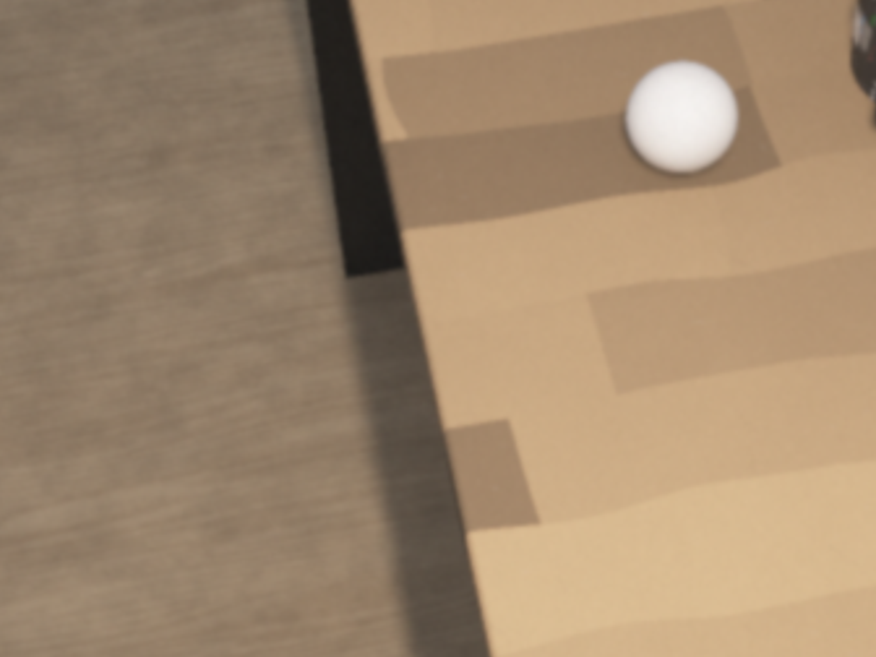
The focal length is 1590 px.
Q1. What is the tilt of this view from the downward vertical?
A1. About 31°

